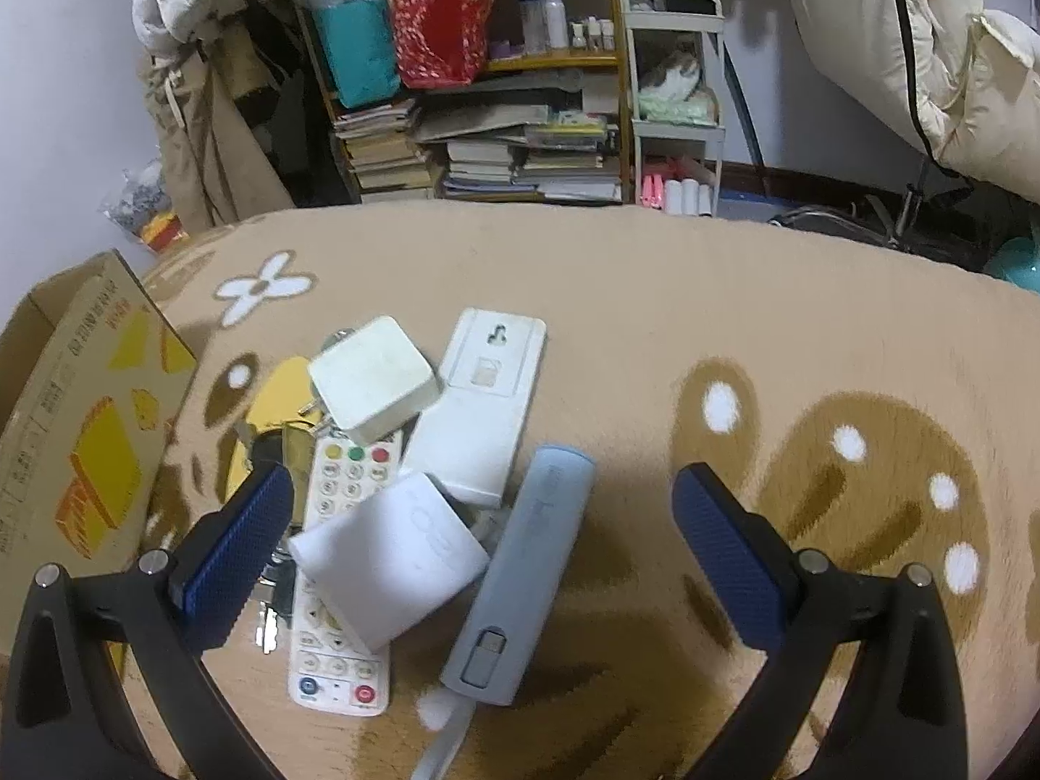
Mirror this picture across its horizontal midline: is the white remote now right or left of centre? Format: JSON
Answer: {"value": "left"}
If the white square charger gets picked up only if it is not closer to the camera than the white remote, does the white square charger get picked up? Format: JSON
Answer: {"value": "yes"}
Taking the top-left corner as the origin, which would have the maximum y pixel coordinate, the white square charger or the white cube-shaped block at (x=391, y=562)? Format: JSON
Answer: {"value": "the white cube-shaped block"}
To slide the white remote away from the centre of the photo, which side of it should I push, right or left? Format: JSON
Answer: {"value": "right"}
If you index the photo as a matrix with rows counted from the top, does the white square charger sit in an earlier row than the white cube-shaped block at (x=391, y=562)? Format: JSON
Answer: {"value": "yes"}
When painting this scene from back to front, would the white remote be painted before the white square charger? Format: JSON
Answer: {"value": "no"}
